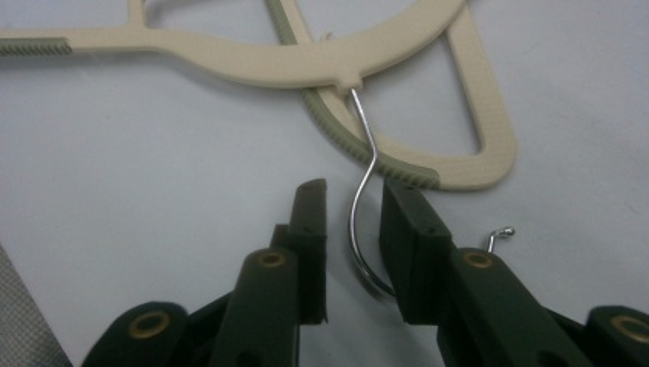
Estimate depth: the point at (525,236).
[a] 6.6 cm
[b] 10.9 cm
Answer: b
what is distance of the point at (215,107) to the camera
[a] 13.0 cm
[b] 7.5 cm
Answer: a
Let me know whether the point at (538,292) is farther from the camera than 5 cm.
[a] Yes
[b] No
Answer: a
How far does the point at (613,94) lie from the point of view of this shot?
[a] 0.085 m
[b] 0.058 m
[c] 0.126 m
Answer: c
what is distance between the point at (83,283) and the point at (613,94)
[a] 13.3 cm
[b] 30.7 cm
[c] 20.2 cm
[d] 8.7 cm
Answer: c
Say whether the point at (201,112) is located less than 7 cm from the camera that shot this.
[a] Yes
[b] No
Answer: b
